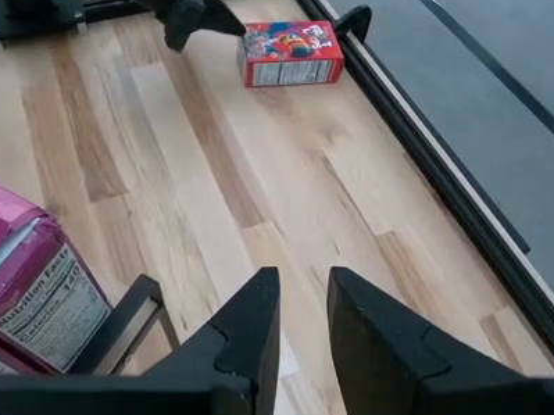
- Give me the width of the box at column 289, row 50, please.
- 0.080 meters
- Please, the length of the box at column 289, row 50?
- 0.127 meters
